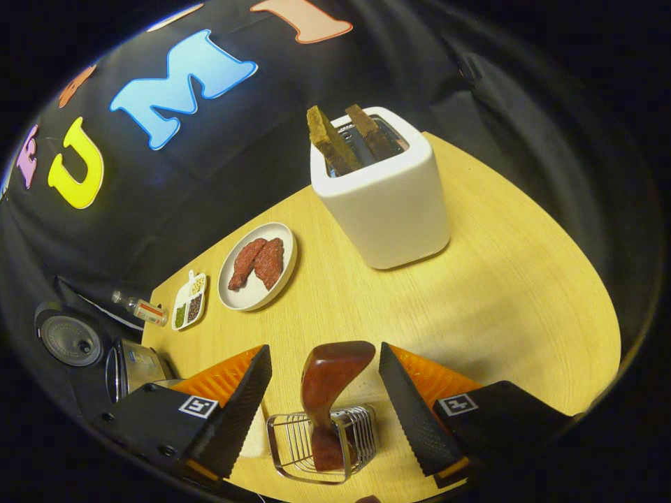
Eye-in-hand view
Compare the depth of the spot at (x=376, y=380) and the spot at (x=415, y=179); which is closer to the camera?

The spot at (x=415, y=179).

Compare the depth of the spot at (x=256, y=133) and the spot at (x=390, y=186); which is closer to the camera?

The spot at (x=390, y=186).

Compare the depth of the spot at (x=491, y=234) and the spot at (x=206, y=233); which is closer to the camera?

The spot at (x=491, y=234).

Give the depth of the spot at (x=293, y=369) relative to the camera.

About 25.6 centimeters.

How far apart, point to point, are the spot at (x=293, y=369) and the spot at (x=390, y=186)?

About 27.0 centimeters.

